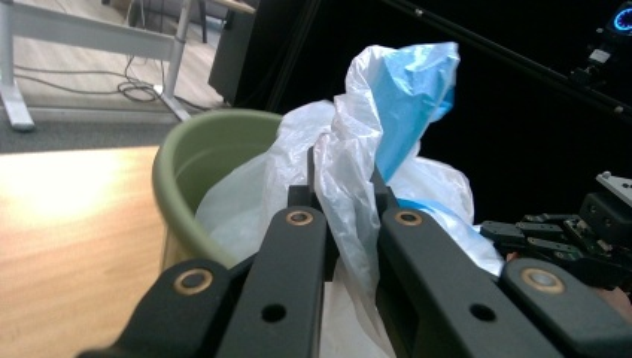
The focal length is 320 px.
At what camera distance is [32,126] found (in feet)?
4.265

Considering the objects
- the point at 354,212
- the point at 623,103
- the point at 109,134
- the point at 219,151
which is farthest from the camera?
the point at 109,134

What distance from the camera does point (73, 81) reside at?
1751mm

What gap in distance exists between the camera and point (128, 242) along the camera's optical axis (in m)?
0.355

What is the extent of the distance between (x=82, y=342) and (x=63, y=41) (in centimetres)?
175.6

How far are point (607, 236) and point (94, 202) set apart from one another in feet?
1.723

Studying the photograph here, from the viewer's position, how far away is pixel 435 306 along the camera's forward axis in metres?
0.052

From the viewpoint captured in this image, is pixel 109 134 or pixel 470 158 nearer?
pixel 470 158

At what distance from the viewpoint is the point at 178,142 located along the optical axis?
19.7 centimetres

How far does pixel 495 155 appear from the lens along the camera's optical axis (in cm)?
110.4

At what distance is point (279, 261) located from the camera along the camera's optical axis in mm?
63

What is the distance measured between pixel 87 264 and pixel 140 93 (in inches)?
76.05

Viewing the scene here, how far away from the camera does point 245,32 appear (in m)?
1.784

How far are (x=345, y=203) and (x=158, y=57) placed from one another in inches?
81.58

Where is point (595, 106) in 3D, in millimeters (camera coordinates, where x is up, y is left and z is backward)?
(205, -790, -907)

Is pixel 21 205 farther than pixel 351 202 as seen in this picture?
Yes

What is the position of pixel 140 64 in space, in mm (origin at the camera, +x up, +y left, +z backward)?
(802, 1229, -2256)
